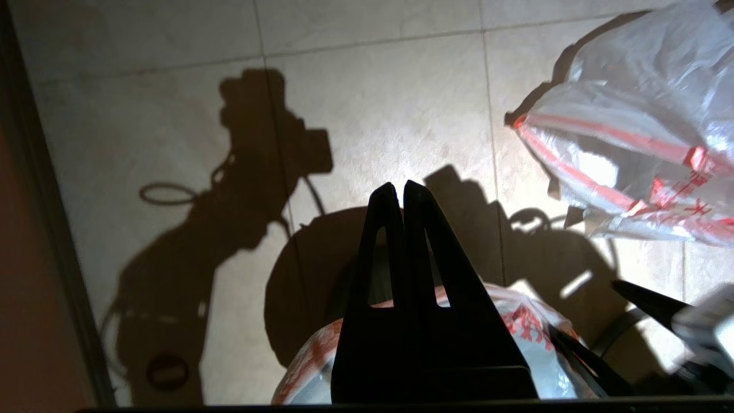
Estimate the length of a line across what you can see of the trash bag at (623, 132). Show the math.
Actual span ≈ 26.7 cm
Edges: (623, 25), (623, 235)
Span in pixels = 235 - 25 = 210 px
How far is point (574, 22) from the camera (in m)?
0.530
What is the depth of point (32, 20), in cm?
48.3
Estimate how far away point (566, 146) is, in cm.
53.1
